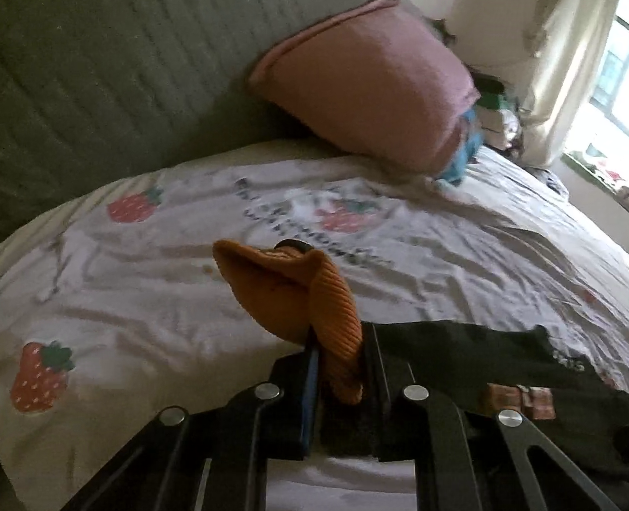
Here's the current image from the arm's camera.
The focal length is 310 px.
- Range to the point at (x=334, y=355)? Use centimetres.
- The point at (x=334, y=355) sits about 9.8 centimetres away.
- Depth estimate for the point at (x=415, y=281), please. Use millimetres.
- The camera is 385 millimetres from the point at (x=415, y=281).
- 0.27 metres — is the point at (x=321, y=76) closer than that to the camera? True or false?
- false
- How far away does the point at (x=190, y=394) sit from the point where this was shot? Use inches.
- It's about 8.2 inches away.
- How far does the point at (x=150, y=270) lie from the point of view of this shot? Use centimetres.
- 28.6 centimetres from the camera.
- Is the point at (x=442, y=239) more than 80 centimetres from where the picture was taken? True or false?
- false
